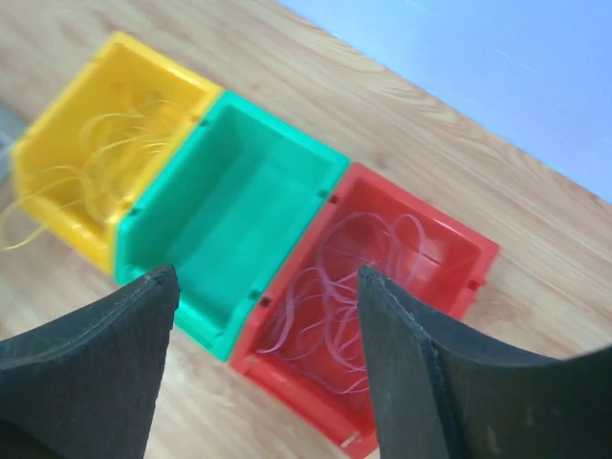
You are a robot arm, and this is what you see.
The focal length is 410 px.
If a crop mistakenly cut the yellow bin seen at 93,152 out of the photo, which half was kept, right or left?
right

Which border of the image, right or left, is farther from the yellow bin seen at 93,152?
right

